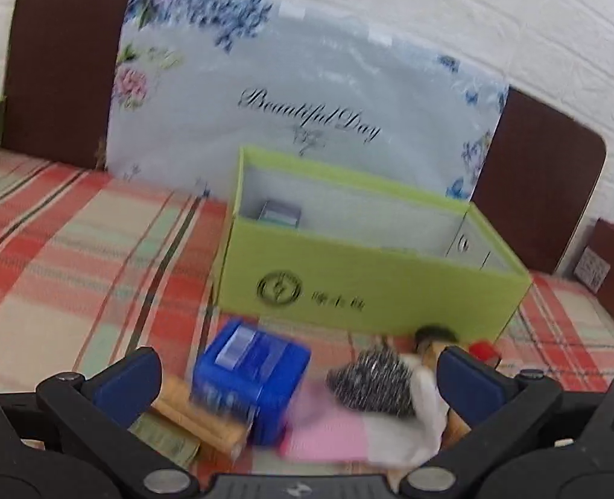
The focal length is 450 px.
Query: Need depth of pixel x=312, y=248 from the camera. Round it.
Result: 34cm.
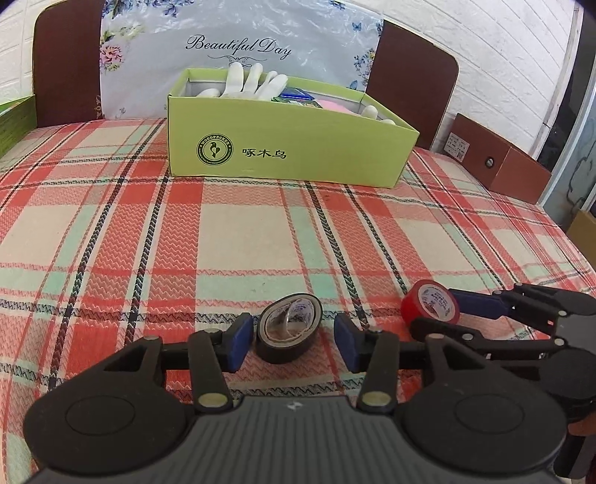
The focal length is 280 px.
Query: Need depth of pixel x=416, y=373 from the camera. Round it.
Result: 16cm.
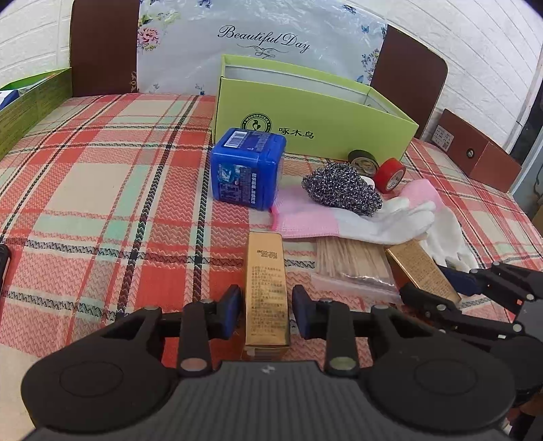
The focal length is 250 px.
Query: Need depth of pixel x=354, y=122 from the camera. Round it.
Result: 28cm.
